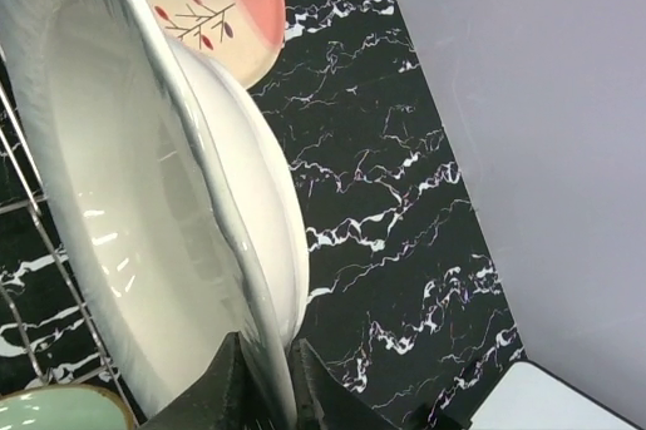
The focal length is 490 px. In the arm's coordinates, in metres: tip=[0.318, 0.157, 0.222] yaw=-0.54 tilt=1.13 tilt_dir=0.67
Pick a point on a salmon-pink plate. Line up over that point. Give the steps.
Salmon-pink plate: at (225, 16)
Going straight down, the gripper lands at: (162, 348)
Offset right in the picture ~ 0.098 m
Offset up in the picture ~ 0.272 m
Picture right, in the arm's axes = (cos(yaw), sin(yaw)) = (cos(-0.54), sin(-0.54)) = (0.858, -0.514)
Picture up, in the arm's axes = (-sin(yaw), cos(yaw)) = (0.514, 0.858)
Move = offset right * picture right + offset up * picture up = 0.098 * (0.858, -0.514) + 0.272 * (0.514, 0.858) = (0.224, 0.183) m
Target = tip + move = (0.318, 0.157) + (0.224, 0.183) = (0.542, 0.340) m
Distance to move = sqrt(0.224**2 + 0.183**2) = 0.289 m
Lined up already (within 0.02 m)? 0.289 >= 0.02, so no
